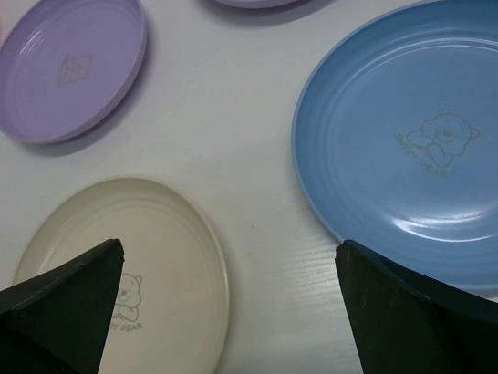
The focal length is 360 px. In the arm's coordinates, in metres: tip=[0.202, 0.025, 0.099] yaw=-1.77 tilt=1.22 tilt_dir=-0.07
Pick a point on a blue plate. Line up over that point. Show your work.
Blue plate: pixel (407, 121)
Spot straight below the gripper: (285, 276)
Offset right in the picture ≈ 0.094 m
Offset up in the picture ≈ 0.102 m
Picture right, in the arm's axes = (cos(yaw), sin(yaw)) = (cos(-1.77), sin(-1.77)) = (-0.198, -0.980)
Picture up, in the arm's axes = (-sin(yaw), cos(yaw)) = (0.980, -0.198)
Move = offset right × picture right + offset up × picture up = 0.094 × (-0.198, -0.980) + 0.102 × (0.980, -0.198) = (0.081, -0.112) m
Goal = tip + move = (0.202, 0.025) + (0.081, -0.112) = (0.283, -0.087) m
Length of the move = √(0.081² + (-0.112)²) = 0.138 m
Lined up before the move (within 0.02 m)? 0.138 ≥ 0.02, so no
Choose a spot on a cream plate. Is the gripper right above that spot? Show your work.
Cream plate: pixel (166, 338)
Spot straight below the gripper: (285, 276)
Offset right in the picture ≈ -0.090 m
Offset up in the picture ≈ -0.042 m
Picture right, in the arm's axes = (cos(yaw), sin(yaw)) = (cos(-1.77), sin(-1.77)) = (-0.198, -0.980)
Picture up, in the arm's axes = (-sin(yaw), cos(yaw)) = (0.980, -0.198)
Move = offset right × picture right + offset up × picture up = -0.090 × (-0.198, -0.980) + (-0.042) × (0.980, -0.198) = (-0.023, 0.097) m
Goal = tip + move = (0.202, 0.025) + (-0.023, 0.097) = (0.179, 0.122) m
Length of the move = √((-0.023)² + 0.097²) = 0.100 m
Lined up (within 0.02 m)? 0.100 ≥ 0.02, so no
